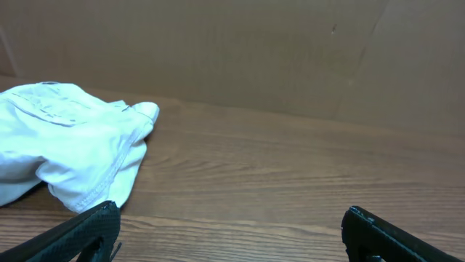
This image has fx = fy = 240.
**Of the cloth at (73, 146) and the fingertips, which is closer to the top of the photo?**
the cloth at (73, 146)

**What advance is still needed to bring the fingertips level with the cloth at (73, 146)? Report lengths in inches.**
6.2 inches

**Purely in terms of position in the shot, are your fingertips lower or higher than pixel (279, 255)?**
higher

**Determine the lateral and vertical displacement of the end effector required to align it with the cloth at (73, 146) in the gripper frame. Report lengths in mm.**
left by 178 millimetres, down by 58 millimetres

